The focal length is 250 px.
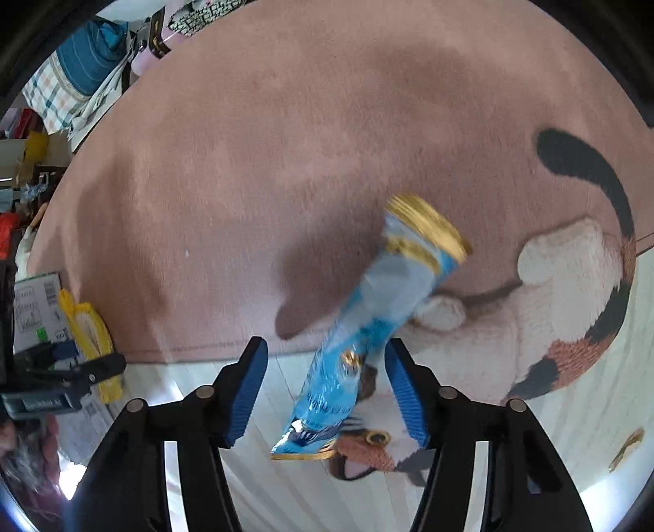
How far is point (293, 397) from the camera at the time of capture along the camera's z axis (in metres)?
0.16

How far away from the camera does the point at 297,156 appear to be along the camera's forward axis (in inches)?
4.71

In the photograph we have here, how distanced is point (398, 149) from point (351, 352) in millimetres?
99

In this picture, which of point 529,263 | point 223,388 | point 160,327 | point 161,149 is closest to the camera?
point 223,388

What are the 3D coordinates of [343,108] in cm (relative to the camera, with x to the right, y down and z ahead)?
(0.9, -8.6, 11.0)

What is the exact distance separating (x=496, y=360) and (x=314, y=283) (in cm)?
11.7

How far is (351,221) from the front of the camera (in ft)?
0.40

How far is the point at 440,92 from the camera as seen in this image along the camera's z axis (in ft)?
0.32

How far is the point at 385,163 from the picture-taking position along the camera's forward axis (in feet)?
0.37

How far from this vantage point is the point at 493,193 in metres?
0.10

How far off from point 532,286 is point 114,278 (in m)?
0.32

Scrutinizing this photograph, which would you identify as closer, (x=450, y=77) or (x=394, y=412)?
(x=450, y=77)

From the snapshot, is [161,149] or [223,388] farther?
[161,149]

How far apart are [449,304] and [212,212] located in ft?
0.47

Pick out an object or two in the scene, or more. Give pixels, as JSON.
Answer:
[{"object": "crinkly blue packet", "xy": [368, 327]}]

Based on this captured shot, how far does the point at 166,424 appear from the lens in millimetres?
57

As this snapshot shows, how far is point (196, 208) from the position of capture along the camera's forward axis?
0.14 meters

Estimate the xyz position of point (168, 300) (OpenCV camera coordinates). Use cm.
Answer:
(-11.5, 1.8, 15.7)
